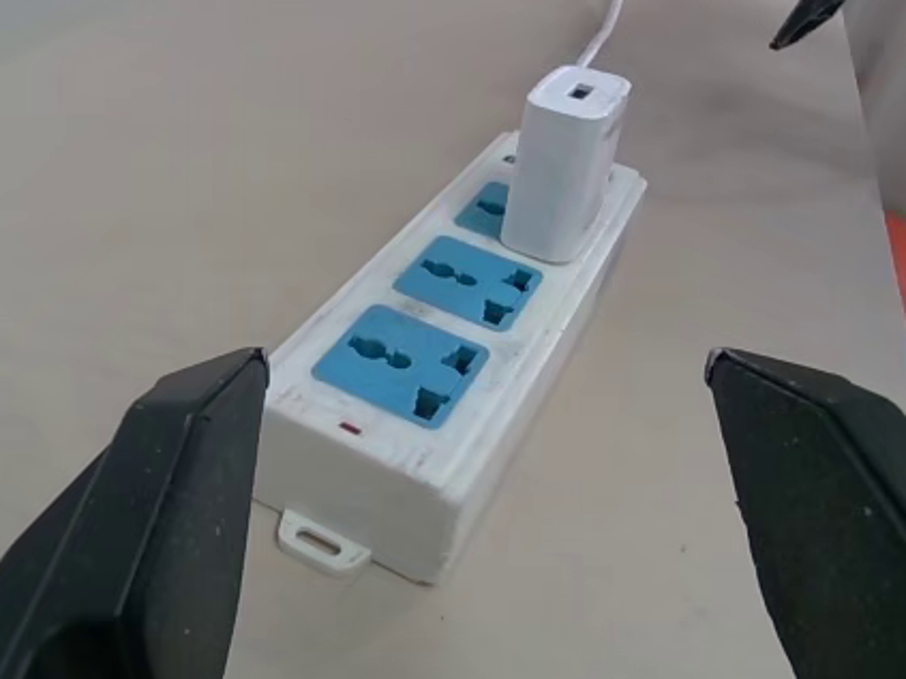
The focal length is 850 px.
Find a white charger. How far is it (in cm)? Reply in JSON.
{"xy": [572, 114], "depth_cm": 22.0}
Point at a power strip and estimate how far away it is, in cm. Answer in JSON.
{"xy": [408, 393], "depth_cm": 19.3}
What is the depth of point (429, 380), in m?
0.197
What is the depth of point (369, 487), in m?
0.183
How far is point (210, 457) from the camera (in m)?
0.078
